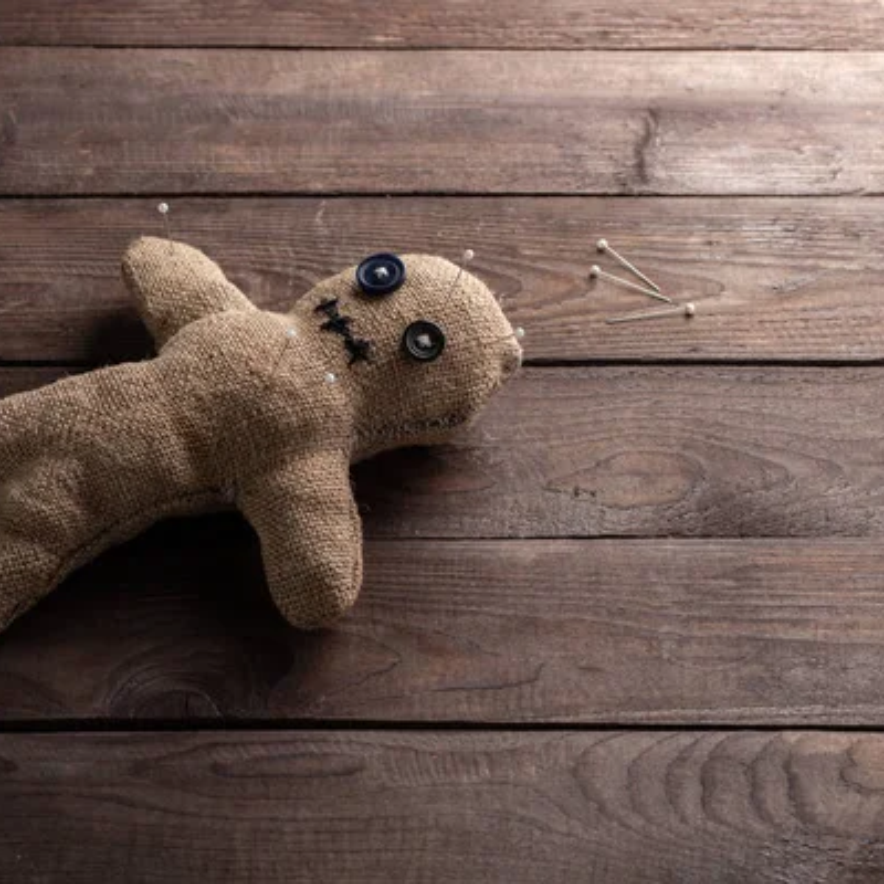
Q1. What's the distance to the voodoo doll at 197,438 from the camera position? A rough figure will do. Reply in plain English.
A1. It's about 59 centimeters away.

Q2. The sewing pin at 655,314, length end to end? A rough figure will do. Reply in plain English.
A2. Looks like 3 centimeters.

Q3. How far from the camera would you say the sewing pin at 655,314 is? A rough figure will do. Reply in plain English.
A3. The sewing pin at 655,314 sits about 67 centimeters away.

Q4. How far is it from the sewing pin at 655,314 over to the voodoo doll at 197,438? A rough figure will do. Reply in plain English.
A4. Close to 17 centimeters.

